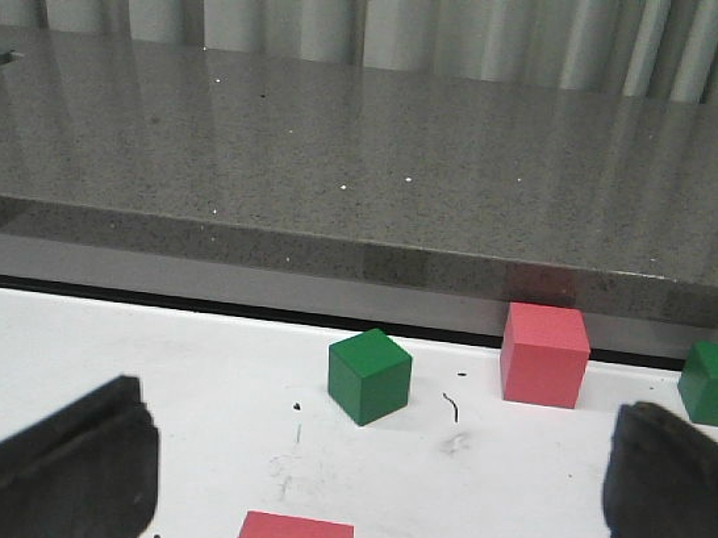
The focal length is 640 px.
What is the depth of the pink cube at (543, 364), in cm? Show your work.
Physical size: about 8.1 cm
Opposite edges: (539, 402), (551, 307)
Size in the image = sqrt((551 - 539)^2 + (402 - 307)^2) = 96 px
Depth = focal length * physical size / size in the image = 640 * 8.1 / 96 = 54.0 cm
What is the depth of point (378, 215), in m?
0.610
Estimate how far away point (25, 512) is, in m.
0.071
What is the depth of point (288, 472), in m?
0.457
